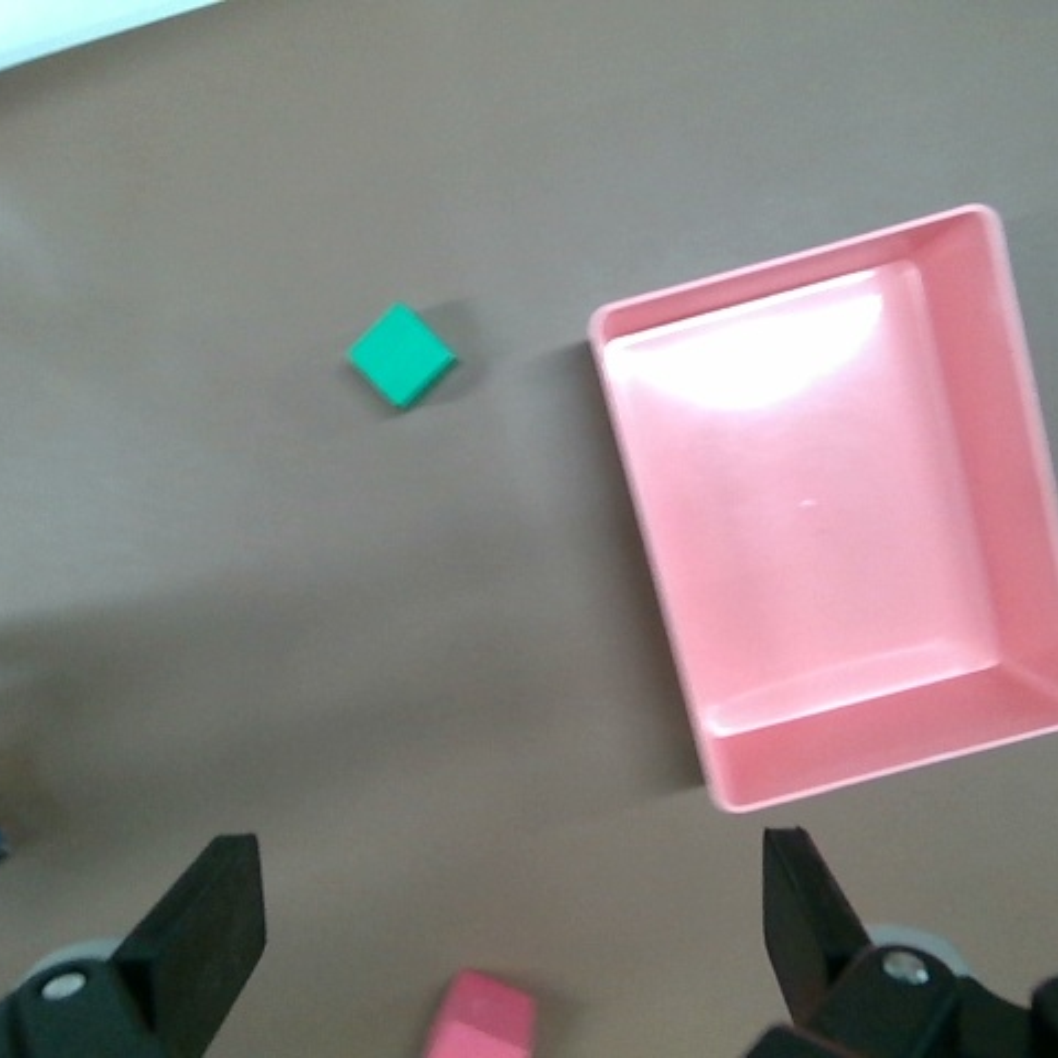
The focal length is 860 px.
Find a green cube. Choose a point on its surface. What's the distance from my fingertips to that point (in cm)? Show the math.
Where the fingertips would meet: pixel (513, 843), depth ≈ 16.4 cm
Green cube: pixel (400, 353), depth ≈ 54.5 cm
Forward = object depth - fingertip depth = 54.5 - 16.4 = 38.1 cm
Right of the fingertips ≈ -9.8 cm
Down from the fingertips ≈ -17.4 cm
Total distance = √(forward² + right² + down²) = √(38.1² + (-9.8)² + (-17.4)²) = 43.0 cm
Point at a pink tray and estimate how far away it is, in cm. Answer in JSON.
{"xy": [825, 408], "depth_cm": 59.2}
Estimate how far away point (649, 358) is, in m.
0.589
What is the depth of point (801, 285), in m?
0.577
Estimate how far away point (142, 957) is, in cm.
11.4
